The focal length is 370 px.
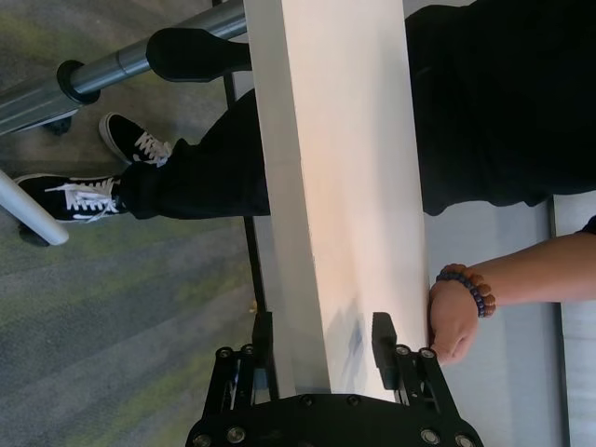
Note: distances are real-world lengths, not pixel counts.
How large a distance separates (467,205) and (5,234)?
3.743 feet

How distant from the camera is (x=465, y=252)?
1.10 meters

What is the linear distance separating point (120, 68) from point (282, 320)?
1.21 m

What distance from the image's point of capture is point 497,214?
104.7 cm

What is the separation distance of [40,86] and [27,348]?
57.4 cm

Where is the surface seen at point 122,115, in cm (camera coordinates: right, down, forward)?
(-45.1, -28.2, 93.7)

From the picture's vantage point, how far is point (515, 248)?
1039mm

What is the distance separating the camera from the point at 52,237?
0.73 meters

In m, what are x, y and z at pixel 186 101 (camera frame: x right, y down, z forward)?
(-0.363, -0.404, 1.196)

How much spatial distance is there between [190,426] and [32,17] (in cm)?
113.1

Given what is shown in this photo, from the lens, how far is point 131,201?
81.3cm

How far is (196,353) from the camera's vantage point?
44.96 inches

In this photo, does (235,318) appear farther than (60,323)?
Yes

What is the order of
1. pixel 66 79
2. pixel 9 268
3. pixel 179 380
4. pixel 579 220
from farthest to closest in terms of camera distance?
pixel 179 380 > pixel 579 220 > pixel 9 268 > pixel 66 79

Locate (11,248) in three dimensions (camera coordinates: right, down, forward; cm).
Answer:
(-57.0, 4.5, 72.4)

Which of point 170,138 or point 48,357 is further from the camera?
point 170,138

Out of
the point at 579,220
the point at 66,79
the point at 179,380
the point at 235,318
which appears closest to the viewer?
the point at 66,79

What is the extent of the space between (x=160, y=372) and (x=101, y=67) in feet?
2.86

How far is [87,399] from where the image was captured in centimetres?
83.3

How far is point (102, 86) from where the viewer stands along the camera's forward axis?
0.41m

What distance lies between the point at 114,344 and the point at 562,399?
123.7cm

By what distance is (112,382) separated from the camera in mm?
890

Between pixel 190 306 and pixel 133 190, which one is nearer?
pixel 133 190
